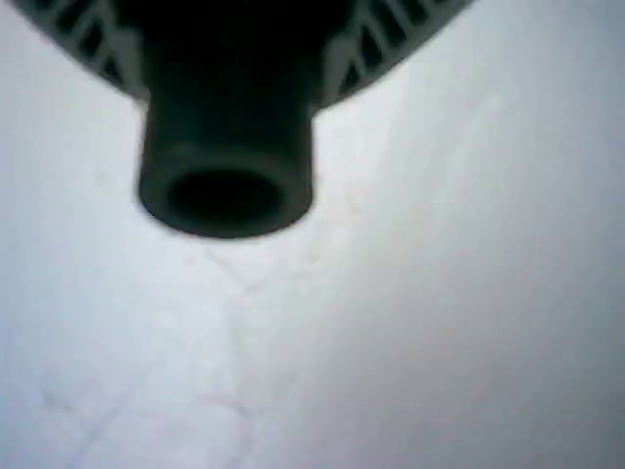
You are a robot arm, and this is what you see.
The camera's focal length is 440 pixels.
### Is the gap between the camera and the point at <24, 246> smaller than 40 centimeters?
Yes.

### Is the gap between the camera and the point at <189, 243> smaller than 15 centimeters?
No.

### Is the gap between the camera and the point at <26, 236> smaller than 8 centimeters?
No.

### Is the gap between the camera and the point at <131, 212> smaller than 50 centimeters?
Yes.

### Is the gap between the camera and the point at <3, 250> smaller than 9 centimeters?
No.

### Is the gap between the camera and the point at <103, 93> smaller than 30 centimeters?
Yes.

